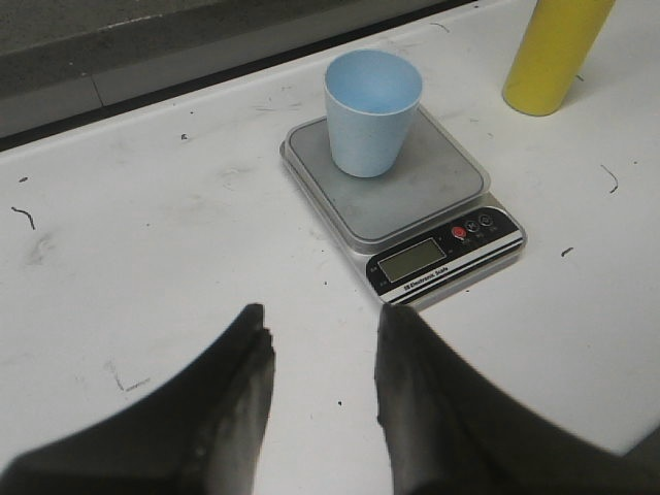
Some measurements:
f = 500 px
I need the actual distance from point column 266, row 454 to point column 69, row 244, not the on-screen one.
From point column 266, row 454 to point column 69, row 244 it is 23.9 centimetres.
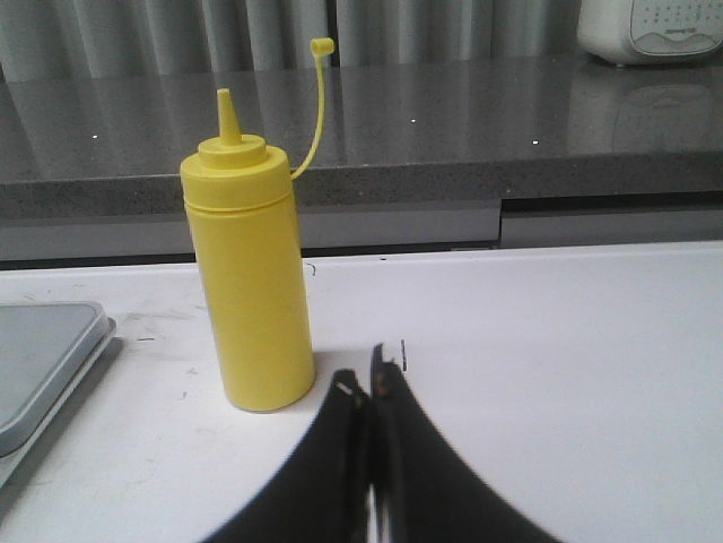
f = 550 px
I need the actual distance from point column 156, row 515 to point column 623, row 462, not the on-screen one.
From point column 156, row 515 to point column 623, row 462 it is 25.9 centimetres.
